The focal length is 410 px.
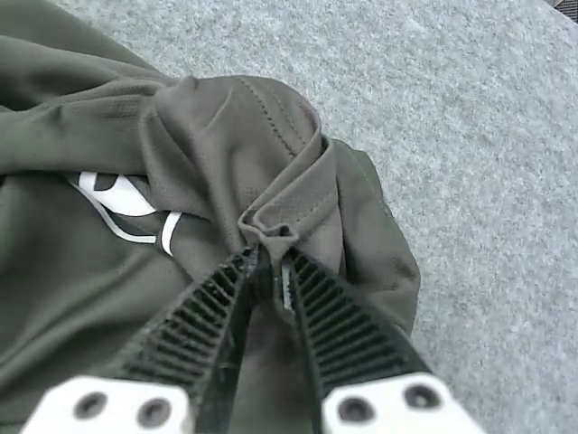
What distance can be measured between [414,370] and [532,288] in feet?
0.608

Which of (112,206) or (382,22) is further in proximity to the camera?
(382,22)

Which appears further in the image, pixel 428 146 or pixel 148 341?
pixel 428 146

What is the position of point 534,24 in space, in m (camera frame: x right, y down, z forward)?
(0.190, -0.142, 0.312)

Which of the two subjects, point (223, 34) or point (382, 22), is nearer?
point (223, 34)

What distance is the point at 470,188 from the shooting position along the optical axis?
239mm

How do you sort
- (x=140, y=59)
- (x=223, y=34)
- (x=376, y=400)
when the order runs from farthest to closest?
(x=223, y=34)
(x=140, y=59)
(x=376, y=400)

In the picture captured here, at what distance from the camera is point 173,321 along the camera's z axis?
9.7 cm

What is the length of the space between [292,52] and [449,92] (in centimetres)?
10.5

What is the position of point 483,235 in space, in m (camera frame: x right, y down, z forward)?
(0.112, 0.014, 0.231)

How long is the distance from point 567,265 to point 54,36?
0.977 ft

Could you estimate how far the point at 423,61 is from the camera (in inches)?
10.32

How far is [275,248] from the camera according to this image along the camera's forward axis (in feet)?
0.428

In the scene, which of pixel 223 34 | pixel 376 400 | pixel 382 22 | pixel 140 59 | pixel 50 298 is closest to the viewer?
pixel 376 400

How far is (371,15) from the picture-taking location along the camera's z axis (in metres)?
0.262

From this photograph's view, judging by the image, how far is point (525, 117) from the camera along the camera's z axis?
0.274 metres

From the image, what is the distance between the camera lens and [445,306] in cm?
20.9

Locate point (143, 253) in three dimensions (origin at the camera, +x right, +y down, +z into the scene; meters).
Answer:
(-0.058, 0.018, 0.170)

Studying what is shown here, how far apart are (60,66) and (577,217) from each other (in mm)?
298

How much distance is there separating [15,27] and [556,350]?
0.309 m

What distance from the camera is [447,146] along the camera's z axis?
244 mm

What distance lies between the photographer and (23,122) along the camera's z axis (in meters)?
0.156

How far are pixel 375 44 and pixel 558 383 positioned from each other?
217 millimetres
